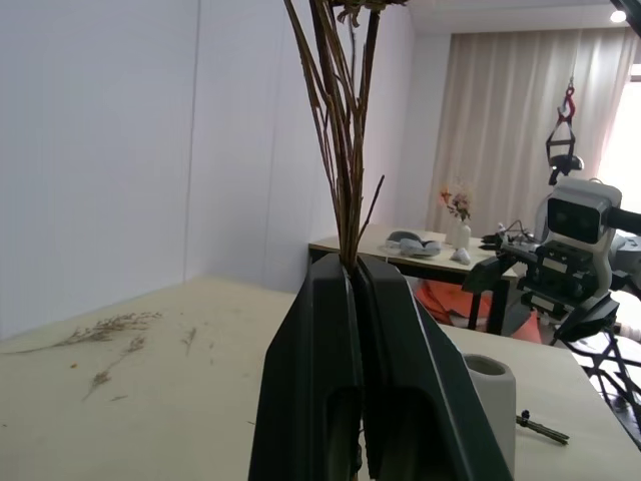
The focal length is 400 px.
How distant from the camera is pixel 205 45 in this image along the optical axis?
2.769 feet

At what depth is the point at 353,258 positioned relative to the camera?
0.296ft

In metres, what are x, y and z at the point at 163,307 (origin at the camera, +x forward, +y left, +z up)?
(0.753, 0.291, -0.124)

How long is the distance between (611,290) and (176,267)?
816 millimetres

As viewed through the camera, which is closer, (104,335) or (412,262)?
(104,335)

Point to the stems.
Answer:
(346, 149)

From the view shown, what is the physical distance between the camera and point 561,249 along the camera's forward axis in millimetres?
327

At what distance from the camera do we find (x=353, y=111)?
0.086 m

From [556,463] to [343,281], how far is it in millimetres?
469

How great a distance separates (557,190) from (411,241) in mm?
1052

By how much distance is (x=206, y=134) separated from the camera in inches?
35.76

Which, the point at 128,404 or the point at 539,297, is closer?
the point at 539,297

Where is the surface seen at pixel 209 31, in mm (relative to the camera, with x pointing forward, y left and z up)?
(844, 229, 450)

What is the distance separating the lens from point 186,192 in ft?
2.948

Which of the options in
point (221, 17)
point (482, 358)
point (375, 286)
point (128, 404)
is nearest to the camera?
point (375, 286)

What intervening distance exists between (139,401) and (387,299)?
1.514ft

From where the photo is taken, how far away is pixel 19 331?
0.592 meters

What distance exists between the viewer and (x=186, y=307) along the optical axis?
767mm
